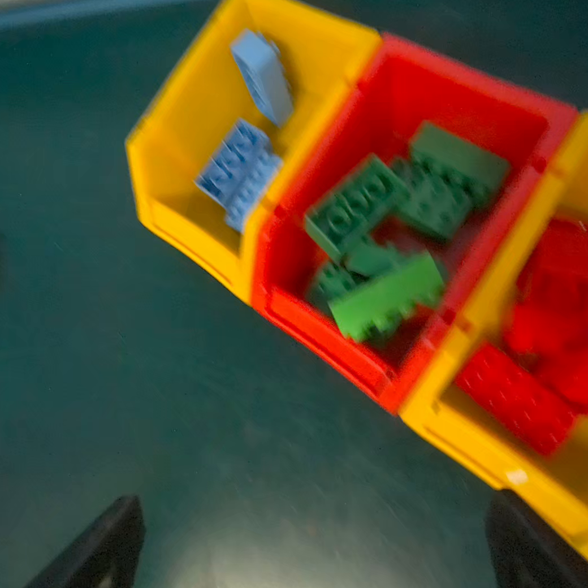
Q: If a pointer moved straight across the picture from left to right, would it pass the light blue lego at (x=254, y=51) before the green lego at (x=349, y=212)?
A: yes
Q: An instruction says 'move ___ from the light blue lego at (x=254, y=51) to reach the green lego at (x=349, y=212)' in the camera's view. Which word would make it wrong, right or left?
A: left
